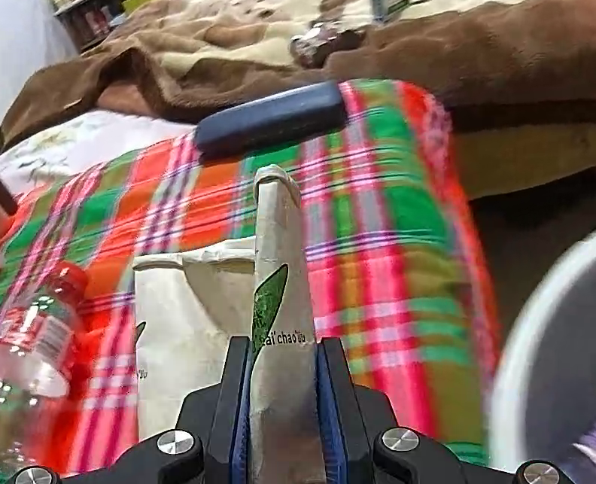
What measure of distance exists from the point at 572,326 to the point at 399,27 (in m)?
0.604

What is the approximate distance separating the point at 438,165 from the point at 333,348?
379 mm

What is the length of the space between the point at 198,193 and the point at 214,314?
263 millimetres

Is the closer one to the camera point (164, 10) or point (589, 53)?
point (589, 53)

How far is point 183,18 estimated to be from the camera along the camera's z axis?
1197 millimetres

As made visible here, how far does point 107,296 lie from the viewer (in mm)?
322

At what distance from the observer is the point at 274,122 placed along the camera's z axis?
0.397m

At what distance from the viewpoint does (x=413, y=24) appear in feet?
2.210

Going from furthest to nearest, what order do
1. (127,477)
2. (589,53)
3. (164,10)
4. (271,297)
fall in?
(164,10) → (589,53) → (271,297) → (127,477)

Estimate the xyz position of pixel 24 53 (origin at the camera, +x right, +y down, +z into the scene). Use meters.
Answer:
(-1.269, -0.883, 1.769)

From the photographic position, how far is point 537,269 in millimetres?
734

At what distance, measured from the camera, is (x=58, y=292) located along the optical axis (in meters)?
0.287

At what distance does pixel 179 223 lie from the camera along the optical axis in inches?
14.21

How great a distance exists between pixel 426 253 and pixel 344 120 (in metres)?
0.175

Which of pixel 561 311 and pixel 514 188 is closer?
pixel 561 311

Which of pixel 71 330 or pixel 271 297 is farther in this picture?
pixel 71 330

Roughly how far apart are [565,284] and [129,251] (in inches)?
12.20

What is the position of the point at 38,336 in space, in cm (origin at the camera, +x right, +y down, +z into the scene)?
(-15.5, 5.7, 24.3)

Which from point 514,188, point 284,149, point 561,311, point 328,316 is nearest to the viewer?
point 561,311

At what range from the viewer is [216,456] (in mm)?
75

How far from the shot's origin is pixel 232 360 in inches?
4.02

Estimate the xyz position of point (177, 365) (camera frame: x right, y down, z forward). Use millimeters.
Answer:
(-33, 34, 123)

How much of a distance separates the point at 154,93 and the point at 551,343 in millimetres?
753
